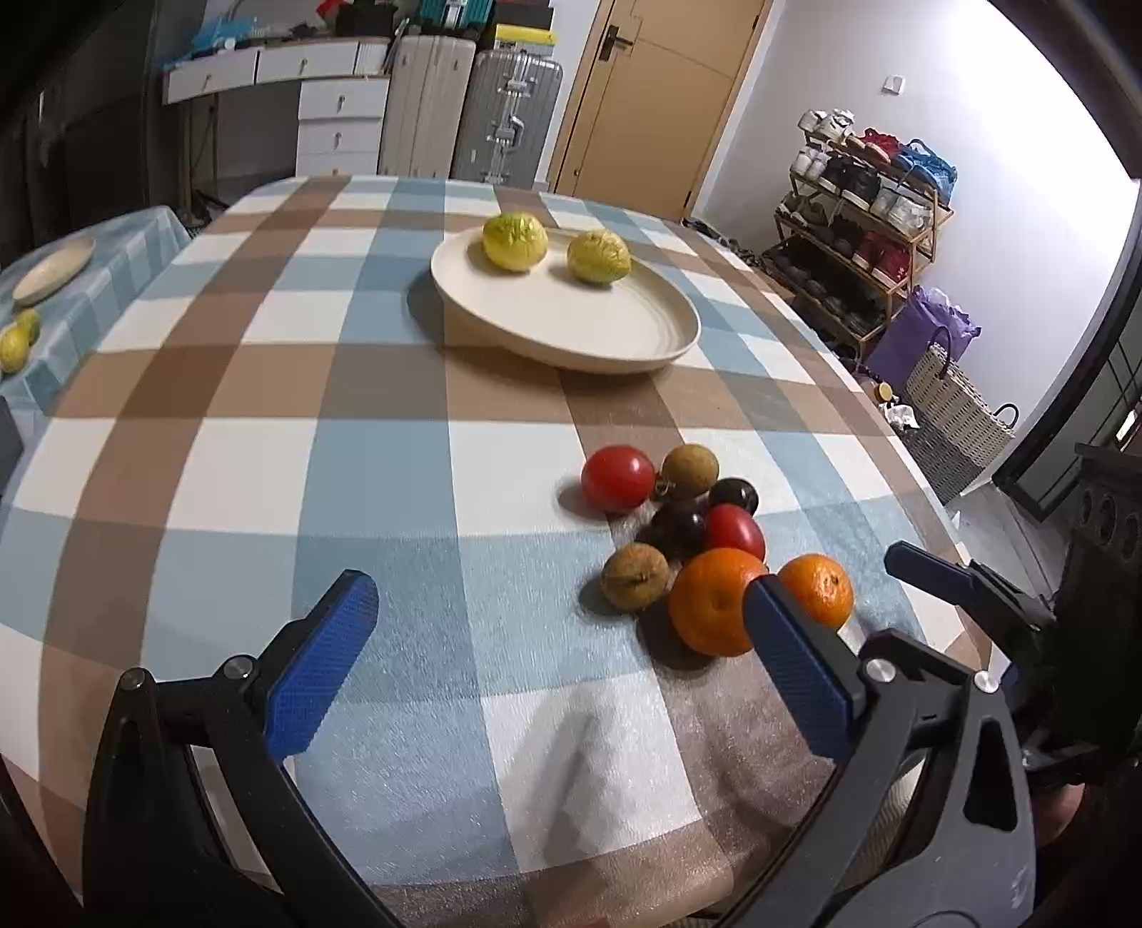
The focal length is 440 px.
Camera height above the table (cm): 15
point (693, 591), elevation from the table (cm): 3
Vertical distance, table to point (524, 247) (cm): 3
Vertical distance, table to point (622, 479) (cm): 2
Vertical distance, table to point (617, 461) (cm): 3
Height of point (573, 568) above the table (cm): 0
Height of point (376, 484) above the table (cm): 0
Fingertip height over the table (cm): 4
